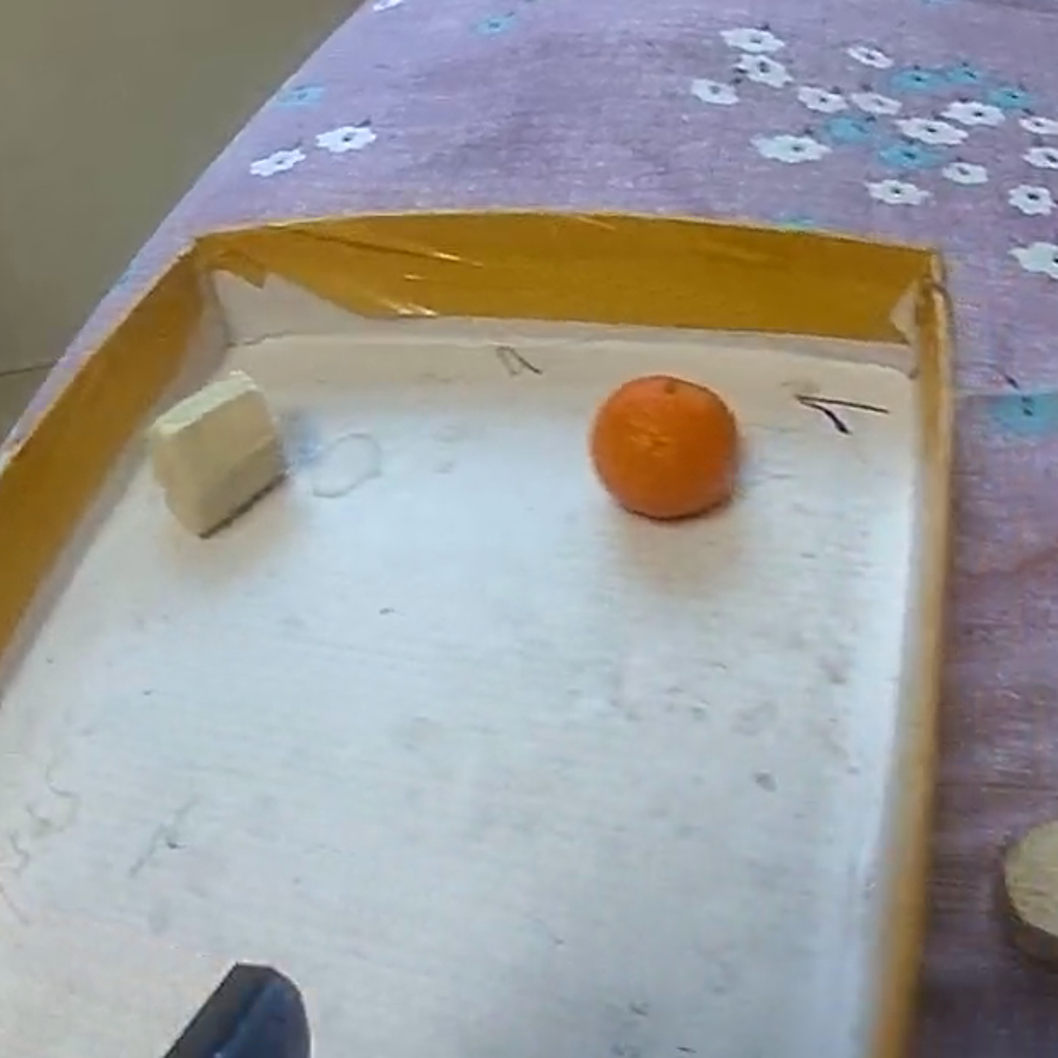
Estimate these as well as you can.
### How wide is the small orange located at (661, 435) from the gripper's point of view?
3.5 cm

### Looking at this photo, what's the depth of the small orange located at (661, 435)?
The camera is 23.9 cm from the small orange located at (661, 435).

